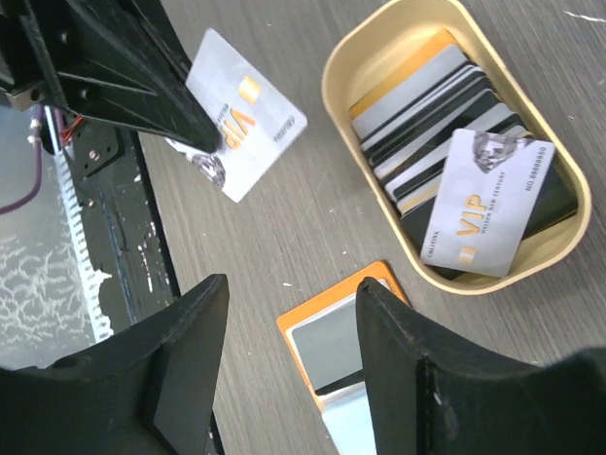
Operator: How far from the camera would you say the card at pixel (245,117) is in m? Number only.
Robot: 0.188
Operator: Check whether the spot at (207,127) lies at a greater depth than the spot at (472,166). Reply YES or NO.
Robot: NO.
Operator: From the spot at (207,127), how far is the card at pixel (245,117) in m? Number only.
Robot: 0.023
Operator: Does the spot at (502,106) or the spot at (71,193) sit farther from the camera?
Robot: spot at (71,193)
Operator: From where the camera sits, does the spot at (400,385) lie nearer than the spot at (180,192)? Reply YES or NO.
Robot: YES.
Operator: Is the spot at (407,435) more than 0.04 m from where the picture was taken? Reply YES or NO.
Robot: YES.
